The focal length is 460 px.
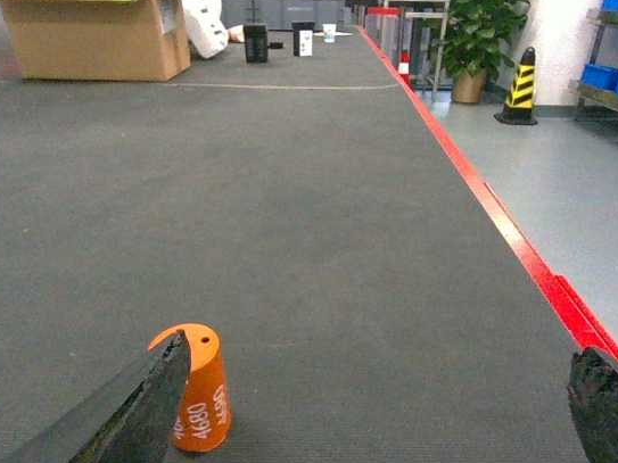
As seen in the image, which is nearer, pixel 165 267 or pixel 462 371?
pixel 462 371

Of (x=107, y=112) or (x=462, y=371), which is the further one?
(x=107, y=112)

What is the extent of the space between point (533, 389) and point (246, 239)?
354 millimetres

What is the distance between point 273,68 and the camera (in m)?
1.66

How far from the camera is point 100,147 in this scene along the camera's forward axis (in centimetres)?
89.2

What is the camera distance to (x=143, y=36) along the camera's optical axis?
4.486 feet

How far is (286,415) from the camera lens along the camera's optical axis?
1.101 feet

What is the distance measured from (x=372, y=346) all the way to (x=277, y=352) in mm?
84

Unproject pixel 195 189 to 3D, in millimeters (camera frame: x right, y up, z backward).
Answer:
(-175, 65, -708)

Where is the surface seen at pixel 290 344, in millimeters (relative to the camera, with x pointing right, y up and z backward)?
(-16, -100, -401)

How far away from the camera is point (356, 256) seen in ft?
1.75

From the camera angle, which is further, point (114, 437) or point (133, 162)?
point (133, 162)

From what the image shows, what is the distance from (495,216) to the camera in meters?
0.63

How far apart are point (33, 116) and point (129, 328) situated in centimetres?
88.9

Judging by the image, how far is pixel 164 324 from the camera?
42.5 cm

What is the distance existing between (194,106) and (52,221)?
0.63 m

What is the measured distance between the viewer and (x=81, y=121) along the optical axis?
1042mm

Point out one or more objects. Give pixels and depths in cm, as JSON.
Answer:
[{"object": "cap", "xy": [202, 389], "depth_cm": 28.1}]
